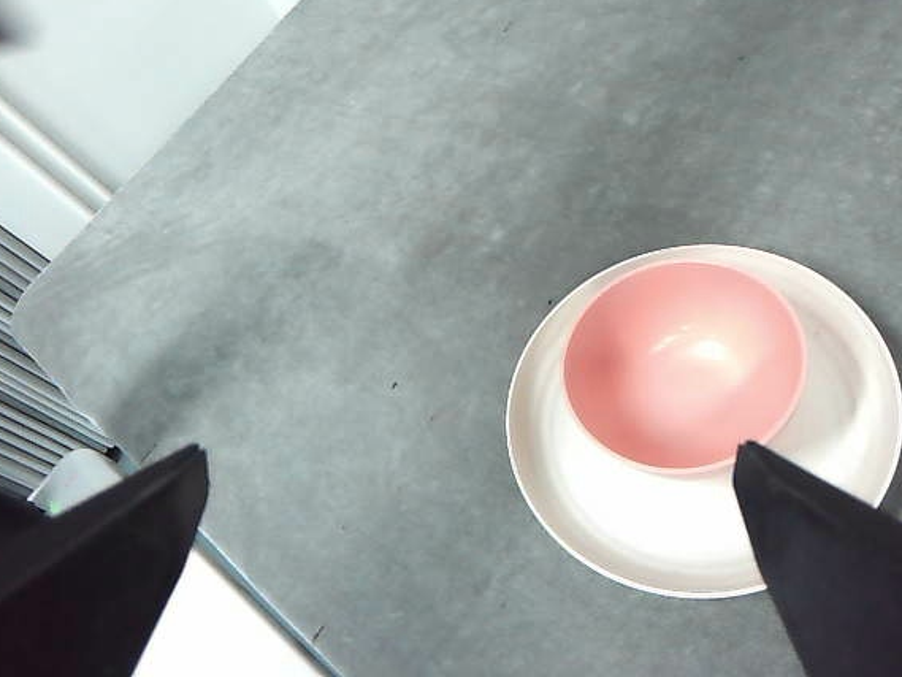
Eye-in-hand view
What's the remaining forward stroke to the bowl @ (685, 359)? 10.9 in
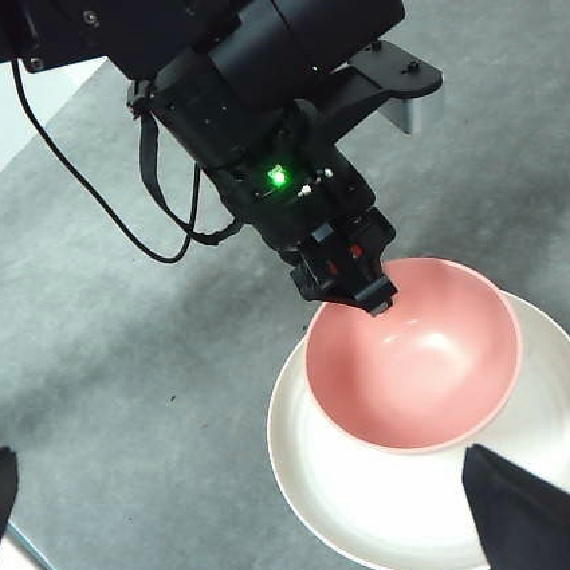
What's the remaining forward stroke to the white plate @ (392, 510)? 7.9 in
